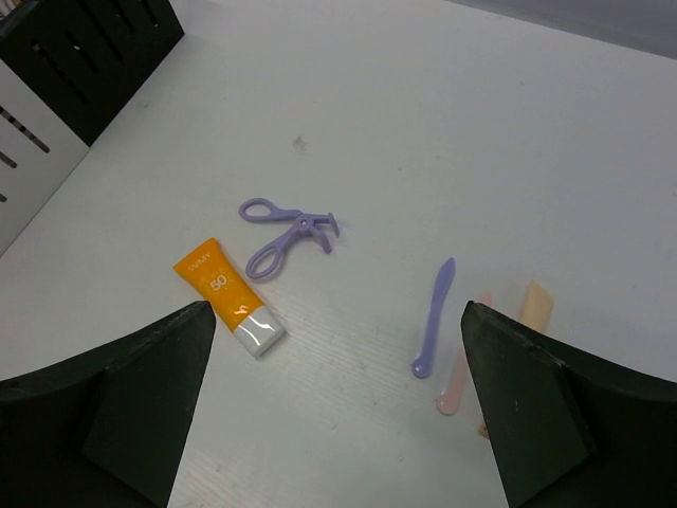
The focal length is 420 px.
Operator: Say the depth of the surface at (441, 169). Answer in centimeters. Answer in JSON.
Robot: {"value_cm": 39.9}
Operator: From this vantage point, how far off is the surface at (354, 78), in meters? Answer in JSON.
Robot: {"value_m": 0.456}
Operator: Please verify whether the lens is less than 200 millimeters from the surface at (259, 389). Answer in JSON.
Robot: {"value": false}
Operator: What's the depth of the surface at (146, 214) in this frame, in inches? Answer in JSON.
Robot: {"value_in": 16.2}
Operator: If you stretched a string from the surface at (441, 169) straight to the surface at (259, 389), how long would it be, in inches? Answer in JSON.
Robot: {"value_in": 10.2}
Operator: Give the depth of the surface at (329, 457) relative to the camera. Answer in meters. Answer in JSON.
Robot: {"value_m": 0.309}
